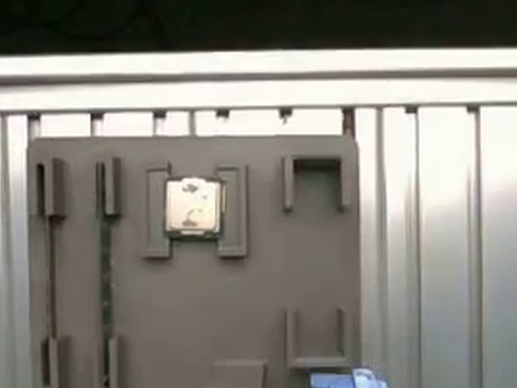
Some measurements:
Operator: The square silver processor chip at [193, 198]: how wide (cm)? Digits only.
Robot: 3.4
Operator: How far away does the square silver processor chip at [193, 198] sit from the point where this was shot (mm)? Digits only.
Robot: 459
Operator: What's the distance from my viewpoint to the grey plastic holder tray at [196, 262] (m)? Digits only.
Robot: 0.472
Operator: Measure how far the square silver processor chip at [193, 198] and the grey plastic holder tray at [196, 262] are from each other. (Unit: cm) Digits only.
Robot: 4.0
